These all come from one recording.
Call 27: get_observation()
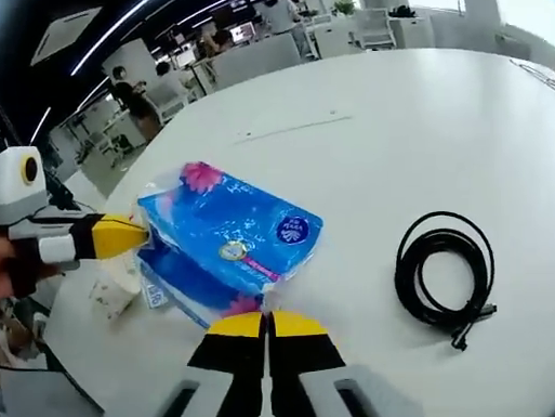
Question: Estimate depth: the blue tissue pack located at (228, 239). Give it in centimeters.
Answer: 13.8 cm

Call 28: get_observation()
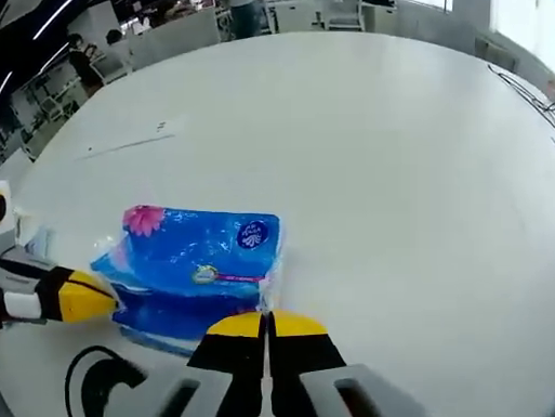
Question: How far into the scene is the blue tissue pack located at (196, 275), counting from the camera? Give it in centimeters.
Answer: 13.1 cm

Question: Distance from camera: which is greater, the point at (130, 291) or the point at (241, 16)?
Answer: the point at (241, 16)

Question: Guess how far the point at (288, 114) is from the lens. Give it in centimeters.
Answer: 28.6 cm

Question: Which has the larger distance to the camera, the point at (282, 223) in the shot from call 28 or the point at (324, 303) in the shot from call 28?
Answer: the point at (282, 223) in the shot from call 28

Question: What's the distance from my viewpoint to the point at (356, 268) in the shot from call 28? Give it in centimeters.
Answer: 15.9 cm

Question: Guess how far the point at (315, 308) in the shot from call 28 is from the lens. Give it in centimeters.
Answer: 14.6 cm

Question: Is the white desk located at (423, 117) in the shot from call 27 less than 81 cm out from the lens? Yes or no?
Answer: yes

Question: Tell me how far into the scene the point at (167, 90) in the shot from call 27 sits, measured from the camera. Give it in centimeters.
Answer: 232.8 cm

